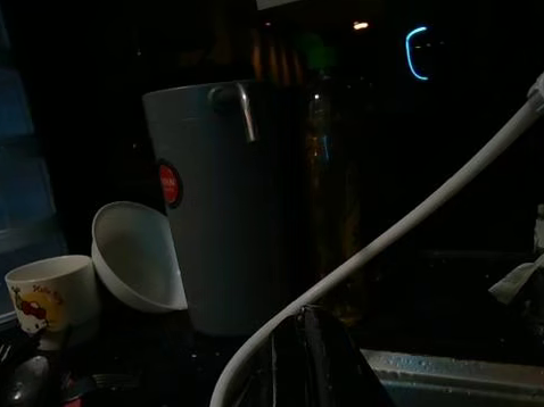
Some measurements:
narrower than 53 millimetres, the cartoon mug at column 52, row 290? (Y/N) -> N
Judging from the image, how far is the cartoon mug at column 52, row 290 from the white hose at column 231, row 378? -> roughly 211 millimetres
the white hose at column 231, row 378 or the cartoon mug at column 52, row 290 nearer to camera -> the white hose
